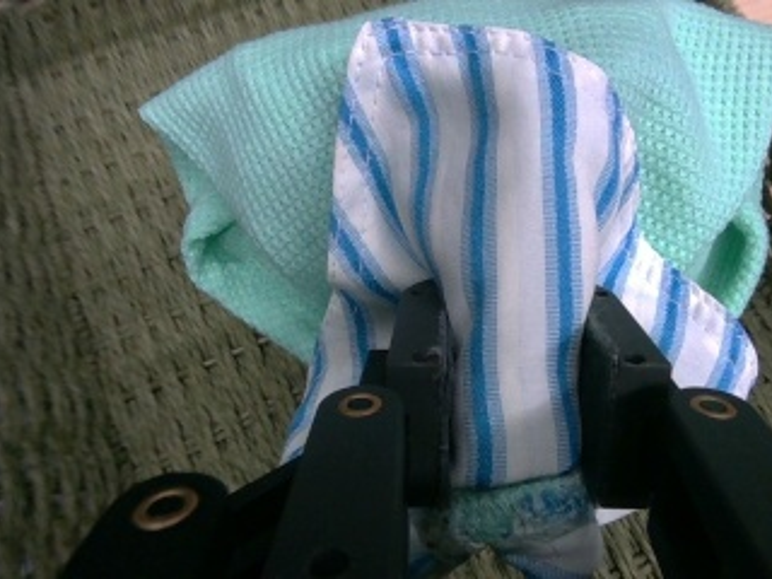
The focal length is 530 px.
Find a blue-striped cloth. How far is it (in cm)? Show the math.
Pixel: (488, 191)
Edges: (509, 484), (577, 55)
Span in pixels = sqrt((577 - 509)^2 + (484 - 55)^2) = 434 px
Real span: about 7.1 cm
Depth = focal length * real span / span in pixels = 530 * 7.1 / 434 = 8.7 cm
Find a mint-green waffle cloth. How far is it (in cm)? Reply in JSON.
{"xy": [700, 66], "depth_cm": 11.5}
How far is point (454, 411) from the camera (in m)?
0.083
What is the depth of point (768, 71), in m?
0.116
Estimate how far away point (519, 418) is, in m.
0.081
